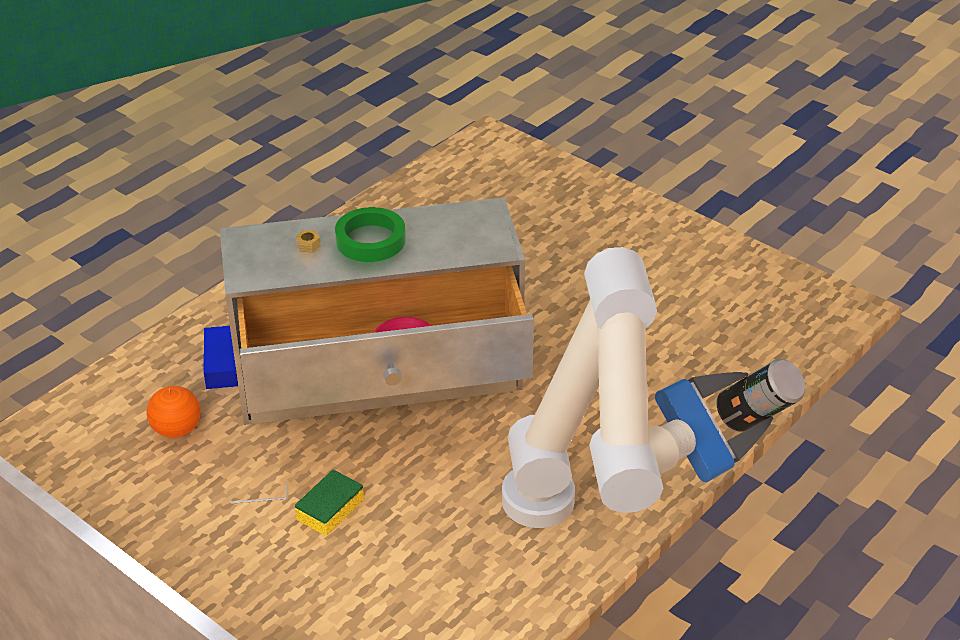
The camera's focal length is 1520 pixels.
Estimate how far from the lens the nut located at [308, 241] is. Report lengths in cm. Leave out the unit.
227
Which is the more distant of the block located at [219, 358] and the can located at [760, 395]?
block
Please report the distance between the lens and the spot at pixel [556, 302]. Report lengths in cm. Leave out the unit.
260
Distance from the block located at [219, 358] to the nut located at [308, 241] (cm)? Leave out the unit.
29
